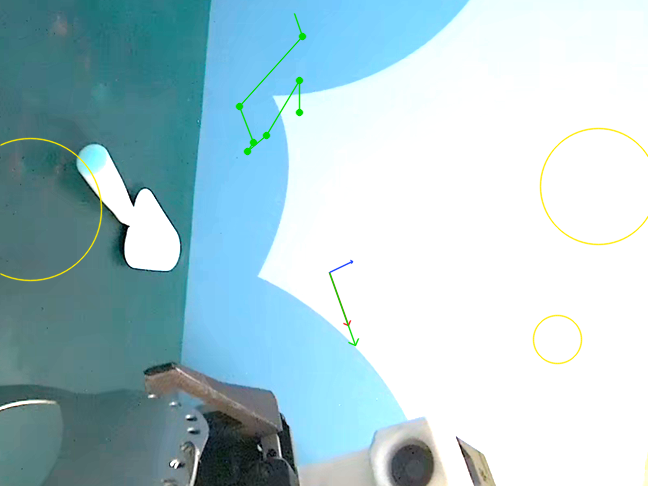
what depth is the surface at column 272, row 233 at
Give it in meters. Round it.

It's about 0.70 m away.

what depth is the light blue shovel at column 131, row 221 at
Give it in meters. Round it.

Roughly 0.47 m.

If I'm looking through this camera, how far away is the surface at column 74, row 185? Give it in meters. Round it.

The surface at column 74, row 185 sits about 0.39 m away.

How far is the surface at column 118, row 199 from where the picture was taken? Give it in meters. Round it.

Depth: 0.42 m.

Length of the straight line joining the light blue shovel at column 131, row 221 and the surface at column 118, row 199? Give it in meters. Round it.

Roughly 0.05 m.

